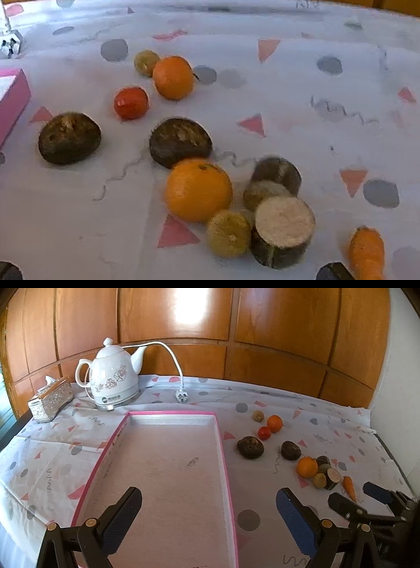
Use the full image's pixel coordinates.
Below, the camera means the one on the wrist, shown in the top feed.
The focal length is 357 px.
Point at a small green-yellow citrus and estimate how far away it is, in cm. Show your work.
Pixel: (228, 232)
Opposite edges: (225, 258), (231, 210)
Span in the image = sqrt((231 - 225)^2 + (258 - 210)^2) = 48 px
Physical span ≈ 2.7 cm
Distance from the camera = focal length * physical span / span in the image = 357 * 2.7 / 48 = 20.1 cm
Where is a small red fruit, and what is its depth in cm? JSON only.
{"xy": [131, 103], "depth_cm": 28.9}
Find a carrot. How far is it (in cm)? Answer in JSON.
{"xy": [368, 260], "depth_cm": 17.0}
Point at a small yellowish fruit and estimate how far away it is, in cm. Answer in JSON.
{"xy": [145, 62], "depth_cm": 34.1}
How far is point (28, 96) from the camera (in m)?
0.32
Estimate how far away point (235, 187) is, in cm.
23.7
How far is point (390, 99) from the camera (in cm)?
30.2
